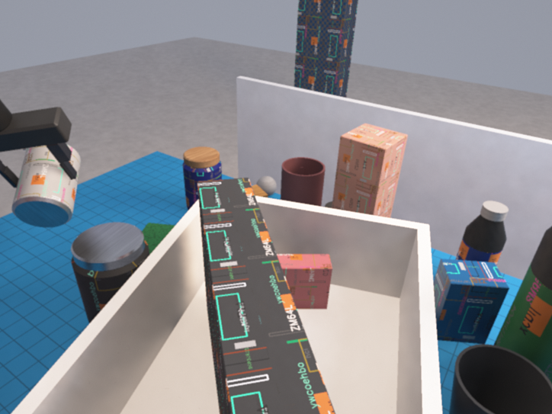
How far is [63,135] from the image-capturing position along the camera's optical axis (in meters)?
0.510

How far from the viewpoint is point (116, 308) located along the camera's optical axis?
0.386 meters

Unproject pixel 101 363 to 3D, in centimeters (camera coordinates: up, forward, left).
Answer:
(-14.1, 37.1, 15.8)

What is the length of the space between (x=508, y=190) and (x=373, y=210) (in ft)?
1.557

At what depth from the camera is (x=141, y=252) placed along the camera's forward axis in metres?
0.485

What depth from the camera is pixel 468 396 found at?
36.5 cm

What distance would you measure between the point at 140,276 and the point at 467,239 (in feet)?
1.368

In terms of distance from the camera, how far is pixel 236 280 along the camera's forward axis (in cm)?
31.3

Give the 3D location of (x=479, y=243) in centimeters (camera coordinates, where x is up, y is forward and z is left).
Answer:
(-4.8, 54.2, -26.5)

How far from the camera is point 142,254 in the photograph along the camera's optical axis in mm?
490

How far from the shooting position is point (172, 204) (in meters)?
0.777

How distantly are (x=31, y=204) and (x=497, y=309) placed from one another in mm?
598

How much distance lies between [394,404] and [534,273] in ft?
0.637

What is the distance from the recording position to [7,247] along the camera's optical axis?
25.63 inches

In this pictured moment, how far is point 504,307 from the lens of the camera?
22.58 inches

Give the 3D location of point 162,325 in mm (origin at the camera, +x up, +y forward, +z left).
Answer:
(-139, 484, 133)

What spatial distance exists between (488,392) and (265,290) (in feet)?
0.959
